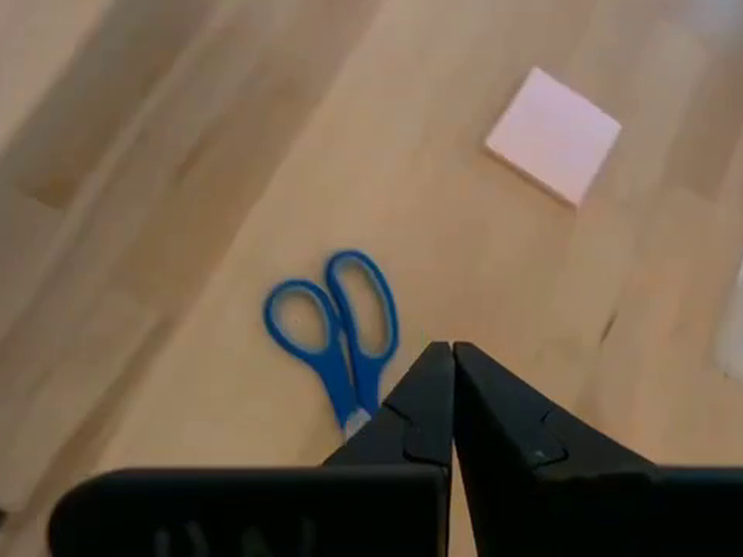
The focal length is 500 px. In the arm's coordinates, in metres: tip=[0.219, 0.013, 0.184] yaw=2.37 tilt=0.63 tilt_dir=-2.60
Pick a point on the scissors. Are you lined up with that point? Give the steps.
Scissors: at (335, 344)
Going straight down, the gripper lands at: (357, 398)
Gap right in the image ≈ -0.015 m
Gap up in the image ≈ 0.030 m
Image right, in the arm's axes = (cos(yaw), sin(yaw)) = (cos(2.37), sin(2.37)) = (-0.717, 0.697)
Image up, in the arm's axes = (-sin(yaw), cos(yaw)) = (-0.697, -0.717)
Move = gap right × image right + gap up × image up = -0.015 × (-0.717, 0.697) + 0.030 × (-0.697, -0.717) = (-0.010, -0.032) m
Goal = tip + move = (0.219, 0.013) + (-0.010, -0.032) = (0.209, -0.019) m
Distance to move = √((-0.010)² + (-0.032)²) = 0.034 m
Lined up (within 0.02 m)? 0.034 ≥ 0.02, so no
